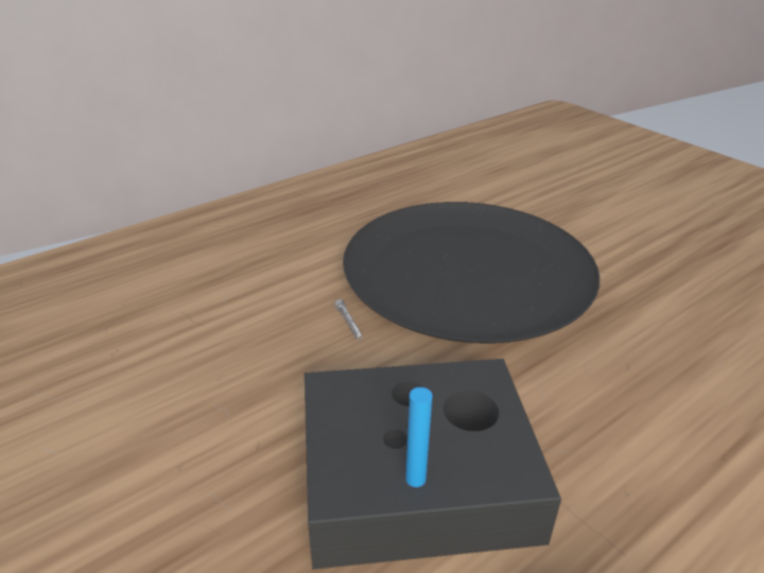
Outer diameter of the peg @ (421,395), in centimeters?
0.7 cm
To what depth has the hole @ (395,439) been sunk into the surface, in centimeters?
0.5 cm
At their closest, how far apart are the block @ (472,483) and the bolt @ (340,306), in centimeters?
5.1 cm
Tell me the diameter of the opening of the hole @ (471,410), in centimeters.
2.3 cm
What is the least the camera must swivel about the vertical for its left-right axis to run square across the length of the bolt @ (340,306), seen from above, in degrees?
23 degrees
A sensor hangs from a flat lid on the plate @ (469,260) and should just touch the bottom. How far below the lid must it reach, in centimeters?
1.0 cm
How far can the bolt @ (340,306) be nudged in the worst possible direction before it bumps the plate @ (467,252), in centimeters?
0.8 cm
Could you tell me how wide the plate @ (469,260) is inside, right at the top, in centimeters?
15.2 cm
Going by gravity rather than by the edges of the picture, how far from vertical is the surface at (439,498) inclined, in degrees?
90 degrees
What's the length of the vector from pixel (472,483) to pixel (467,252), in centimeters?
20.5 cm
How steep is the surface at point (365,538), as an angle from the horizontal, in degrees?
90 degrees
